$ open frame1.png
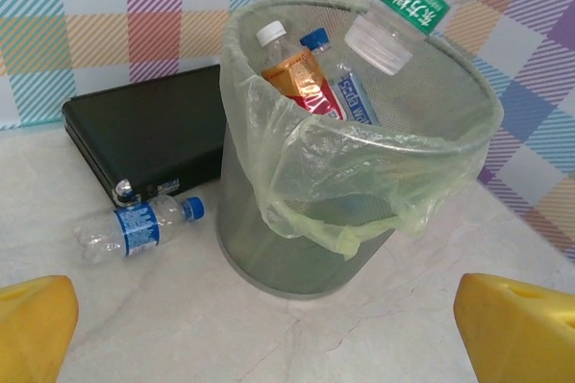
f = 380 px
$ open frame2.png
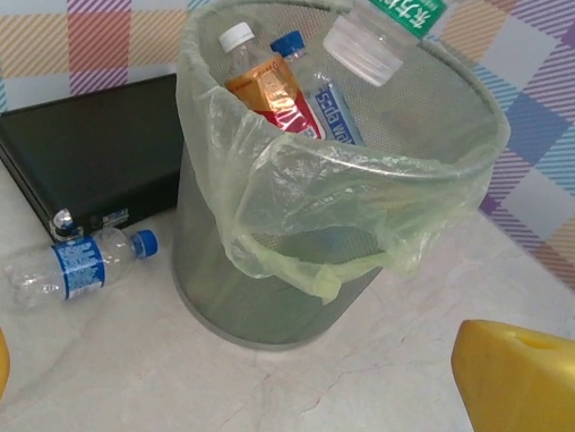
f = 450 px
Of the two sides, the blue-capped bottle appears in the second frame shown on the left.
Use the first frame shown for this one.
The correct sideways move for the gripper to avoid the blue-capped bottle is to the right.
